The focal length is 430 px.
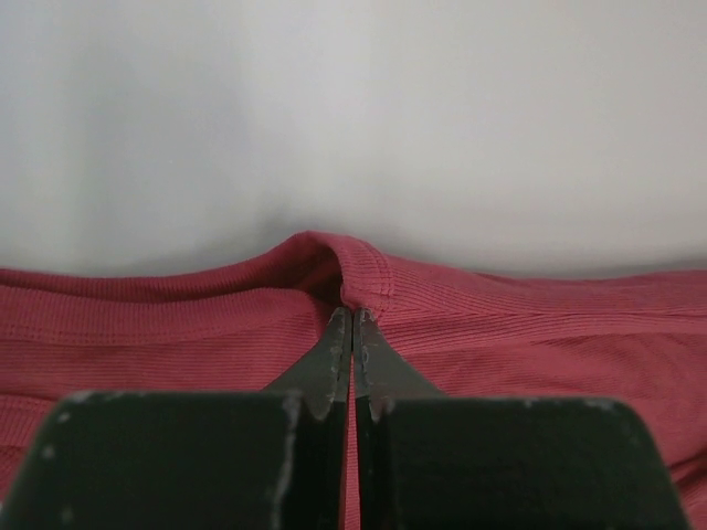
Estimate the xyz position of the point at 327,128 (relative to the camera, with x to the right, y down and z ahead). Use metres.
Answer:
(-0.014, -0.064, 0.191)

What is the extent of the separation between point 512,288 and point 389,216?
0.065 meters

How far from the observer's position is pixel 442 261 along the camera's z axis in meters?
0.208

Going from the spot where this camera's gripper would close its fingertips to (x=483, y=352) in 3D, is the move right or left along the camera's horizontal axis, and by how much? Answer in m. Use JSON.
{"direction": "right", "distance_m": 0.065}

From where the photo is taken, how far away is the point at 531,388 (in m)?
0.226

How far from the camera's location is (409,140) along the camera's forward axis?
0.667 ft

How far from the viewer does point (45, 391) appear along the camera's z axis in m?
0.156

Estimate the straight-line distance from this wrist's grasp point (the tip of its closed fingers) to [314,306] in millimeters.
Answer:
32

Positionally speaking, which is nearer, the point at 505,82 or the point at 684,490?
the point at 505,82

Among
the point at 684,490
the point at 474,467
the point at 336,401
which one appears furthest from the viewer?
the point at 684,490

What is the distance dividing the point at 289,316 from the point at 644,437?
15.1cm

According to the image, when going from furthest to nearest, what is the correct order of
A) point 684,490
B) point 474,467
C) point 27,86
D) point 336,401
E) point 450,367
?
point 684,490, point 450,367, point 27,86, point 336,401, point 474,467

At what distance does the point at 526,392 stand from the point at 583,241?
0.090 meters

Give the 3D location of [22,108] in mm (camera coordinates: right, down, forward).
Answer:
(-125, -60, 156)

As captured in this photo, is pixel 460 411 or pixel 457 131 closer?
pixel 460 411

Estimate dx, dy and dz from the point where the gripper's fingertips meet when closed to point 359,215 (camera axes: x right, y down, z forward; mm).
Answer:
(2, -43, 46)

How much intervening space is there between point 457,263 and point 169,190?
0.443 feet

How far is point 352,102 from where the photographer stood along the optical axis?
194mm

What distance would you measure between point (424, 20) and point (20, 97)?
174 millimetres

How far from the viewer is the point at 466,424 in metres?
0.031

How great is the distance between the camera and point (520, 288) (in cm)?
19.5

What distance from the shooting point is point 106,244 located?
16.5 cm

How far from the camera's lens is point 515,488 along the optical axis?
2.8 cm

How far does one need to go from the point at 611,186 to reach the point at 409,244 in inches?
5.22

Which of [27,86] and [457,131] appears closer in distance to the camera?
[27,86]

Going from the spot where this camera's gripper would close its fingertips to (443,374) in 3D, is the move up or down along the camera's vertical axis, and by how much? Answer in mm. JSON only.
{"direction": "down", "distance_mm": 33}

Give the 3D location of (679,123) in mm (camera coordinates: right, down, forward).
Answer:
(197, -90, 257)
